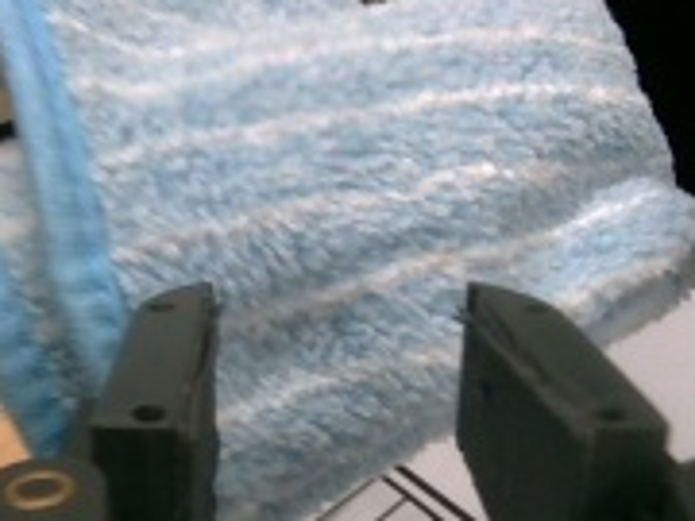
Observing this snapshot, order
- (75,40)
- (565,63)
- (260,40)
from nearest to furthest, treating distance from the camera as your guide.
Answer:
(75,40) → (260,40) → (565,63)

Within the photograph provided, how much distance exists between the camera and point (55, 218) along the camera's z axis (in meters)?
0.122

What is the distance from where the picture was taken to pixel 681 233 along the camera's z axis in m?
0.180

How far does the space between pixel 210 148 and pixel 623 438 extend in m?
0.090

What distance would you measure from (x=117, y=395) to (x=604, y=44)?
0.148m

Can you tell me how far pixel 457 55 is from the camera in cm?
17.1

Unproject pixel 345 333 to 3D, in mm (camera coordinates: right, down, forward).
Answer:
(-1, 13, 146)

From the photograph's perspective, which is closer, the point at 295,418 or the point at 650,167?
the point at 295,418

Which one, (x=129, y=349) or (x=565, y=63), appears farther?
(x=565, y=63)

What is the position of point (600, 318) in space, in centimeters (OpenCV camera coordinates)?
(4.8, 1.1, 16.9)

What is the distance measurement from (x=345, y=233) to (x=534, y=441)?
0.070 meters

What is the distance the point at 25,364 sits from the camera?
107 millimetres

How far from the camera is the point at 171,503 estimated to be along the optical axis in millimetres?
73

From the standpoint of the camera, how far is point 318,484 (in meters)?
0.143

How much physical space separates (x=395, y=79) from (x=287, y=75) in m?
0.022

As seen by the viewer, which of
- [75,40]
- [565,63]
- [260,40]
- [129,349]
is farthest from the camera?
[565,63]

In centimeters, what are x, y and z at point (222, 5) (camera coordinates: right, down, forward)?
(-2.4, -4.8, 15.9)

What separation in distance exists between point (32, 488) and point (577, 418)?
47 mm

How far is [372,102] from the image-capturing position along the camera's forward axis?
160mm

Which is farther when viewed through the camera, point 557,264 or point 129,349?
point 557,264

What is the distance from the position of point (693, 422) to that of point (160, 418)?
0.467 m

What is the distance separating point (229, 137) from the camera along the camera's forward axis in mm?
144

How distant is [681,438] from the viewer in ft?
1.560
